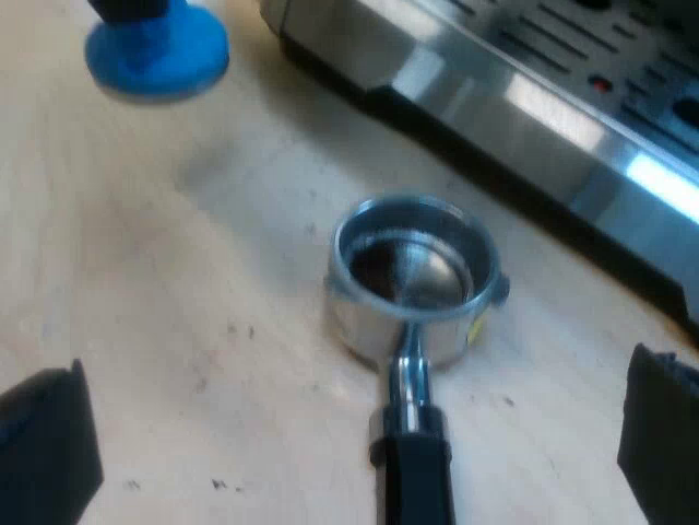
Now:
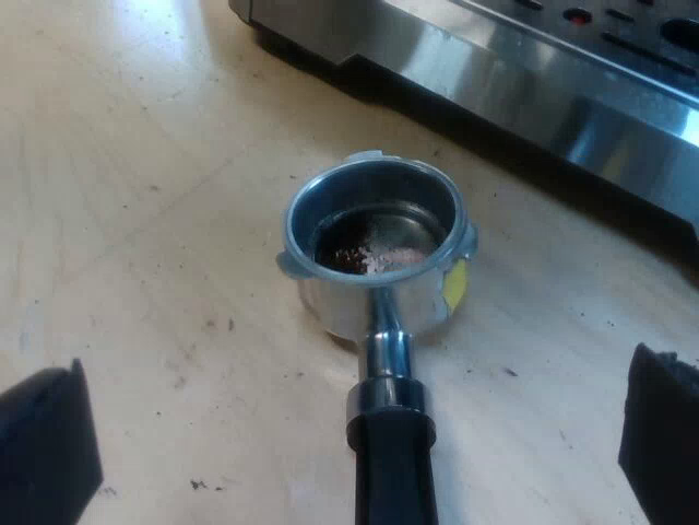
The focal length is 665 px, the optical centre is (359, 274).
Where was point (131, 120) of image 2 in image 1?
[155, 116]
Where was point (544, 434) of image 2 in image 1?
[538, 464]
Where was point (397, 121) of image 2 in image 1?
[412, 150]
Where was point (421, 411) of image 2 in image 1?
[440, 436]
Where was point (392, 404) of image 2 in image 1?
[417, 428]
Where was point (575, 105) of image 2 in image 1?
[590, 164]
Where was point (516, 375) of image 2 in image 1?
[514, 405]
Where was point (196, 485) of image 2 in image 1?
[217, 484]
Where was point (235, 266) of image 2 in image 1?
[256, 275]
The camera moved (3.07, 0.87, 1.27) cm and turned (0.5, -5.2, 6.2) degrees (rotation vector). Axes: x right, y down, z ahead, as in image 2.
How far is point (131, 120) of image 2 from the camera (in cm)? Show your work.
In image 1: (155, 116)
Lens distortion: small
Without the rotation = (155, 116) rotated by (-0.5, 5.2, -6.2) degrees = (205, 145)
Parallax in x = 205 − 131 = 74 px
Pixels from centre = 205 − 359 = -154 px
Depth = (focal length × move right − pixels from centre × move ahead) / parallax = (665 × 3.07 − (-154) × 1.27) / 74 = (2041.55 − (-195.58)) / 74 = 2237.13 / 74 = 30.2 cm
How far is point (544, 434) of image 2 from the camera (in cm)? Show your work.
In image 1: (538, 464)
Lens distortion: small
Without the rotation = (538, 464) rotated by (-0.5, 5.2, -6.2) degrees = (626, 452)
Parallax in x = 626 − 544 = 82 px
Pixels from centre = 626 − 359 = 267 px
Depth = (focal length × move right − pixels from centre × move ahead) / parallax = (665 × 3.07 − 267 × 1.27) / 82 = (2041.55 − 339.09) / 82 = 1702.46 / 82 = 20.8 cm
